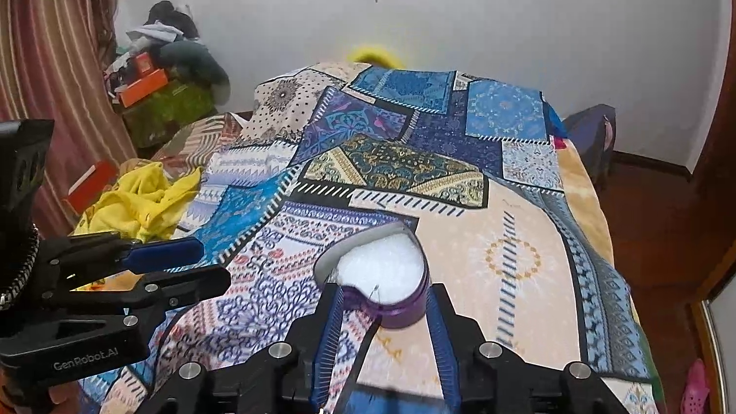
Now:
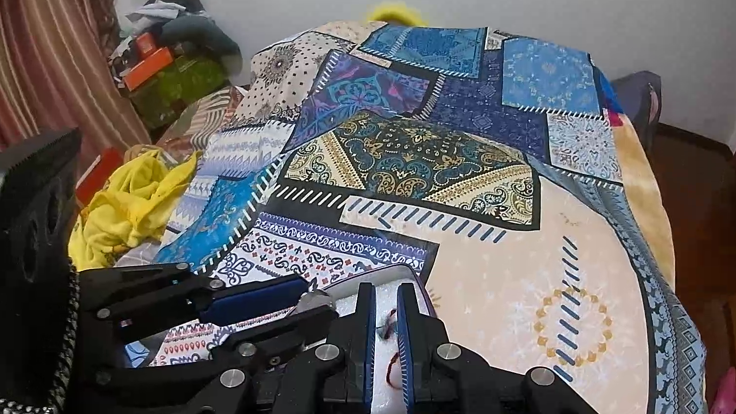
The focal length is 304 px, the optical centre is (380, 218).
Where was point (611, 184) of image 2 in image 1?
[553, 191]
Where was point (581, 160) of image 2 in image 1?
[528, 175]
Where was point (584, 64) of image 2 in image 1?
[536, 100]
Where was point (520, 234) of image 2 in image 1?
[474, 211]
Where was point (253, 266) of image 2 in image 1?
[283, 236]
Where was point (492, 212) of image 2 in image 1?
[454, 198]
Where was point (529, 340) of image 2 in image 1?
[483, 266]
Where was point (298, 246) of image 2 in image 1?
[318, 222]
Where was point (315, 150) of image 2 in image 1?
[327, 159]
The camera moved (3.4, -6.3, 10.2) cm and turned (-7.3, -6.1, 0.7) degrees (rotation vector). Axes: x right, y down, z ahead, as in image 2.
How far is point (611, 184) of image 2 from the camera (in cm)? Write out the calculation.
Same point in image 1: (553, 191)
Lens distortion: too large to triangulate
Depth ≈ 34.1 cm
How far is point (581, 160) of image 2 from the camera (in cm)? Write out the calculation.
Same point in image 1: (528, 175)
Lens distortion: too large to triangulate
Depth ≈ 37.7 cm
